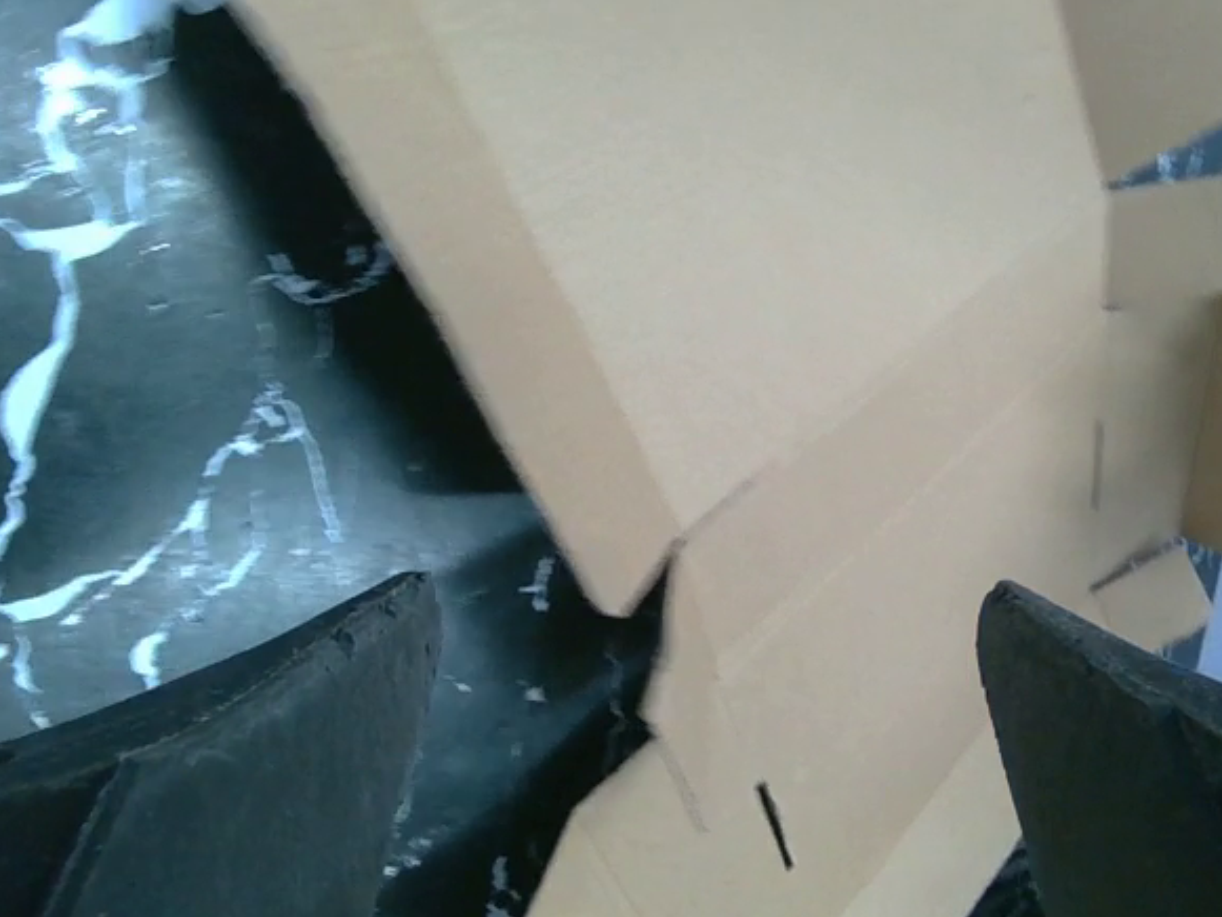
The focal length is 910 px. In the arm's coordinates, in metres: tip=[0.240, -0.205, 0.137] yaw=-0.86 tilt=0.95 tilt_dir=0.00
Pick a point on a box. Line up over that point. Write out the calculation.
Box: pixel (873, 367)
Spot straight below the gripper: (395, 487)
Error right in the image ~ 0.173 m
Error up in the image ~ 0.024 m
Image right, in the arm's axes = (cos(yaw), sin(yaw)) = (cos(-0.86), sin(-0.86)) = (0.652, -0.758)
Image up, in the arm's axes = (-sin(yaw), cos(yaw)) = (0.758, 0.652)
Move = error right * image right + error up * image up = 0.173 * (0.652, -0.758) + 0.024 * (0.758, 0.652) = (0.131, -0.115) m
New position = tip + move = (0.240, -0.205) + (0.131, -0.115) = (0.371, -0.320) m
Length of the move = sqrt(0.131**2 + (-0.115)**2) = 0.174 m
Lined up before moving (within 0.02 m)? 0.174 >= 0.02, so no
